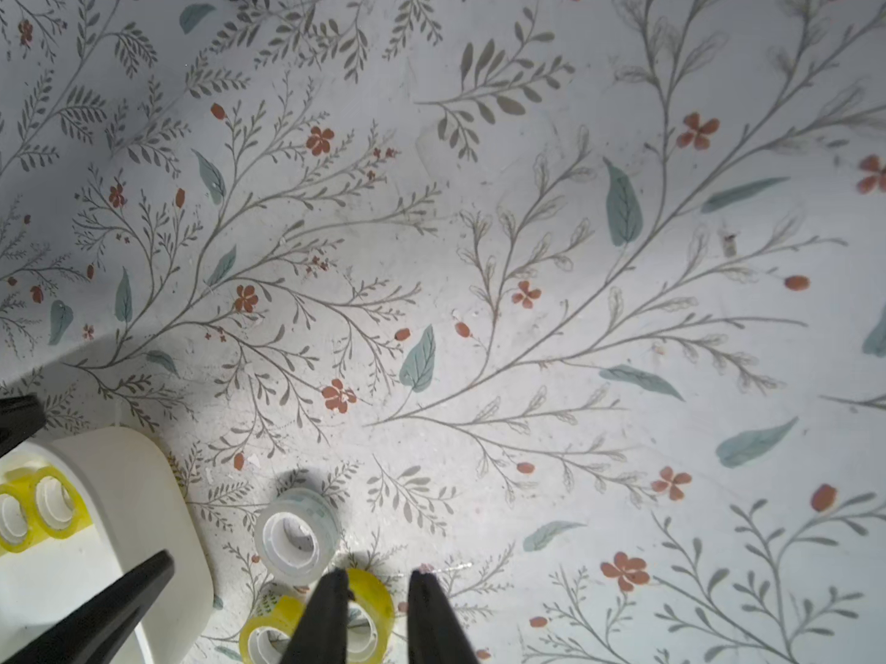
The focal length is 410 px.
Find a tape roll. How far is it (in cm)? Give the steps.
Pixel: (295, 537)
Edge pixels: (265, 565), (332, 508)
Size in the image = √((332 - 265)² + (565 - 508)²) = 88 px
Actual size ≈ 4.9 cm
Distance = focal length × actual size / size in the image = 410 × 4.9 / 88 = 22.8 cm
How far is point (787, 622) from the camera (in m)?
0.182
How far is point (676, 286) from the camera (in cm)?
17.7
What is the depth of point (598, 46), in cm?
17.4
